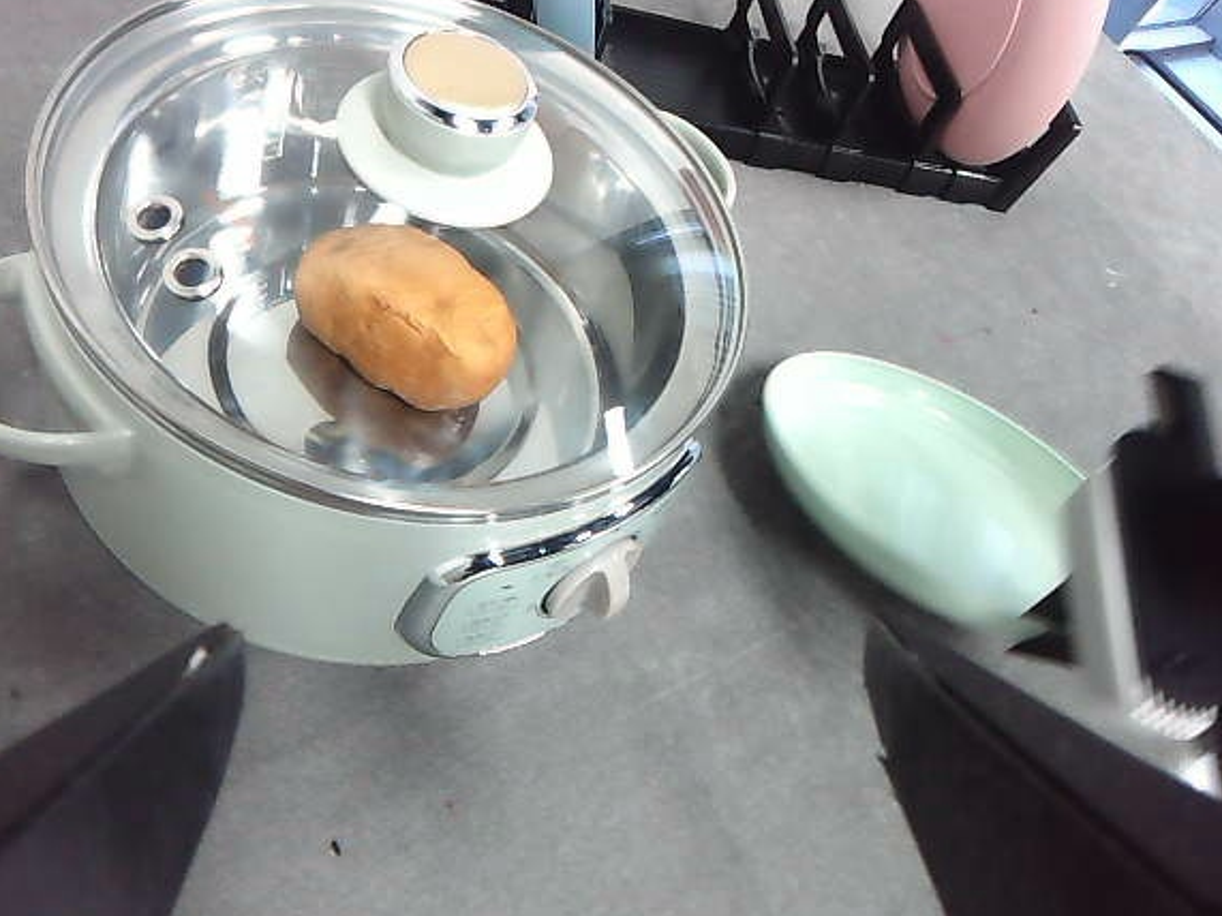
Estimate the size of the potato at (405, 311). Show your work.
True span ≈ 9.0 cm
Endpoints: (319, 237), (493, 386)
Apparent span = sqrt((493 - 319)^2 + (386 - 237)^2) = 229 px
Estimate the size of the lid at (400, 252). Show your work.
True span ≈ 24.0 cm
Endpoints: (36, 131), (733, 363)
Apparent span = sqrt((733 - 36)^2 + (363 - 131)^2) = 735 px
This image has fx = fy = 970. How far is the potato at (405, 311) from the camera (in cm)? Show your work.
Depth = focal length * true span / apparent span = 970 * 9.0 / 229 = 38.1 cm
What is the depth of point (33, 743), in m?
0.094
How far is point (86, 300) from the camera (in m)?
0.285
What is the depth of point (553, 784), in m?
0.384
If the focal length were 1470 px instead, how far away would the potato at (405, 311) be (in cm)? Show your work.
Depth = focal length * true span / apparent span = 1470 * 9.0 / 229 = 57.8 cm
